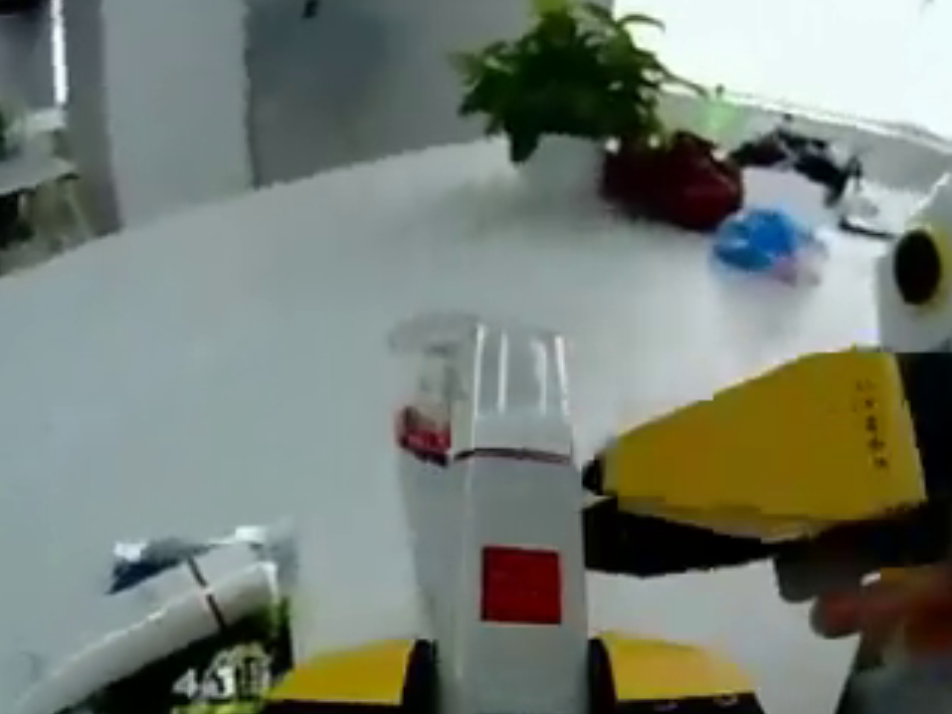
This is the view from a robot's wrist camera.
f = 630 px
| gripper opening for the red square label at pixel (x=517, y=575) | 14 millimeters |
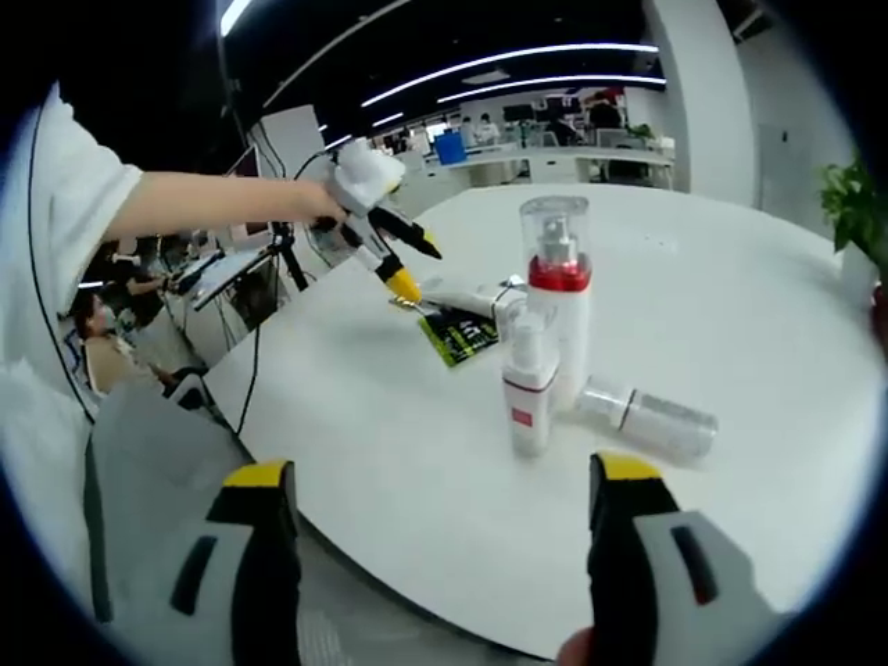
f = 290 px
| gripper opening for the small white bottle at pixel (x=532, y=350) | 30 millimeters |
